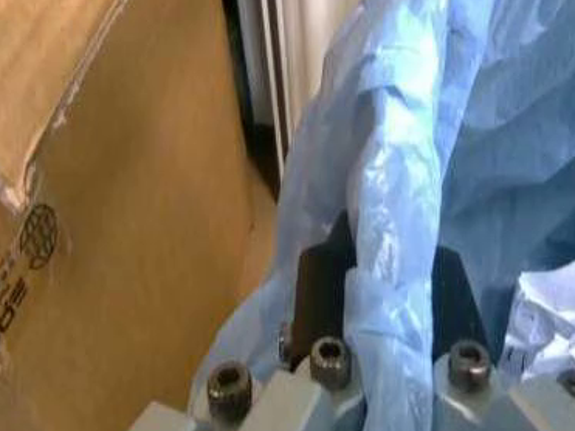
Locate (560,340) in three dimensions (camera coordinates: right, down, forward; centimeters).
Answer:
(14.4, 4.9, 25.2)

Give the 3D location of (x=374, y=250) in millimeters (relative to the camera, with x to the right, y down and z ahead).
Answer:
(17, 5, 96)

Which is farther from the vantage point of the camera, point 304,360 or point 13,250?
point 13,250

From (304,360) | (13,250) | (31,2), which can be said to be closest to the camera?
(304,360)

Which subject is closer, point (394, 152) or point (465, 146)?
point (394, 152)

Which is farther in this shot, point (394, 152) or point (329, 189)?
point (329, 189)

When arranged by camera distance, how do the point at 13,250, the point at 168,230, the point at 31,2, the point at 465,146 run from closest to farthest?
the point at 31,2, the point at 465,146, the point at 13,250, the point at 168,230

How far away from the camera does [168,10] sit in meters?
0.37

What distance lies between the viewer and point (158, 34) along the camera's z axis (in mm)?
364

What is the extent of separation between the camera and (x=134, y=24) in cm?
33.2

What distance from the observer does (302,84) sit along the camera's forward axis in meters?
0.51

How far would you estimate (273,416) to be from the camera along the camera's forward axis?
0.08 meters

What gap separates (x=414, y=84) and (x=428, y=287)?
0.03 meters

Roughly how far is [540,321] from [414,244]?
0.629 feet

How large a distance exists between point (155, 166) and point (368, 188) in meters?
0.30

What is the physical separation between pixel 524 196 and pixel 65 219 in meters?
0.24

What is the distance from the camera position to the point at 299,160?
0.483 ft

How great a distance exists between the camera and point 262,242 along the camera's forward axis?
0.63 meters

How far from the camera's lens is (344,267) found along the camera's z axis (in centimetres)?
11.2

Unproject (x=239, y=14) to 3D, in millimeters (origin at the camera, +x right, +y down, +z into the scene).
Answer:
(-55, -176, 601)

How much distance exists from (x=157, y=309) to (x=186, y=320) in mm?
58

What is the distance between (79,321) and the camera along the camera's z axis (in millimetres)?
305

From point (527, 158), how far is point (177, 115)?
26.9cm
